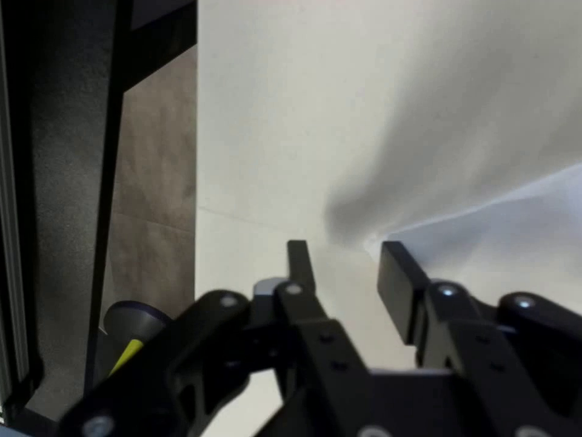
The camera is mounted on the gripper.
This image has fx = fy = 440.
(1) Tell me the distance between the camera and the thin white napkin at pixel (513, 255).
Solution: 17.1 cm.
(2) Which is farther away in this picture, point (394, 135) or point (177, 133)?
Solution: Point (177, 133).
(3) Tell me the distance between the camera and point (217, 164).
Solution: 18.0 cm.
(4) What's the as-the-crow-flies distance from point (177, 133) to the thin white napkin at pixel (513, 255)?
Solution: 119.1 cm.
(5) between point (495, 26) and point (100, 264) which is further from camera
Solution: Point (100, 264).
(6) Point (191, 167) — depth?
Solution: 131.8 cm.
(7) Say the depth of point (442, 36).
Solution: 13.5 cm.
